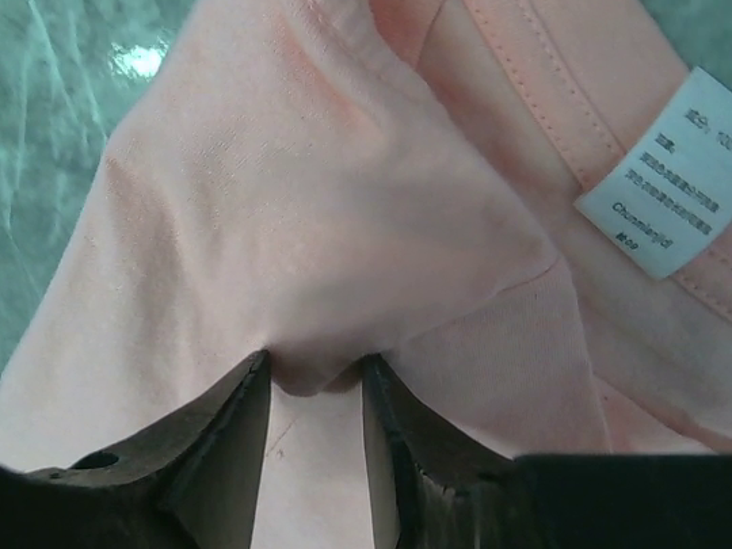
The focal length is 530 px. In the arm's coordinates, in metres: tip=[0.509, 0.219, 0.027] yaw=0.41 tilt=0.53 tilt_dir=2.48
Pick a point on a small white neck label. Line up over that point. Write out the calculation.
Small white neck label: at (679, 187)
Spot straight below the gripper: (314, 363)
Error right in the image ≈ 0.081 m
Error up in the image ≈ 0.053 m
Image right, in the arm's axes = (cos(yaw), sin(yaw)) = (cos(0.41), sin(0.41)) = (0.917, 0.399)
Image up, in the arm's axes = (-sin(yaw), cos(yaw)) = (-0.399, 0.917)
Move = error right · image right + error up · image up = 0.081 · (0.917, 0.399) + 0.053 · (-0.399, 0.917) = (0.053, 0.081) m
Goal = tip + move = (0.509, 0.219) + (0.053, 0.081) = (0.562, 0.300) m
Distance to move = √(0.053² + 0.081²) = 0.097 m
Lined up to begin with (within 0.02 m)? 0.097 ≥ 0.02, so no
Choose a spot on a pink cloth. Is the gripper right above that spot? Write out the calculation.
Pink cloth: at (354, 157)
Spot straight below the gripper: (314, 363)
Error right in the image ≈ 0.012 m
Error up in the image ≈ 0.058 m
Image right, in the arm's axes = (cos(yaw), sin(yaw)) = (cos(0.41), sin(0.41)) = (0.917, 0.399)
Image up, in the arm's axes = (-sin(yaw), cos(yaw)) = (-0.399, 0.917)
Move = error right · image right + error up · image up = 0.012 · (0.917, 0.399) + 0.058 · (-0.399, 0.917) = (-0.012, 0.058) m
Goal = tip + move = (0.509, 0.219) + (-0.012, 0.058) = (0.497, 0.277) m
Distance to move = √((-0.012)² + 0.058²) = 0.059 m
Lined up (within 0.02 m)? 0.059 ≥ 0.02, so no
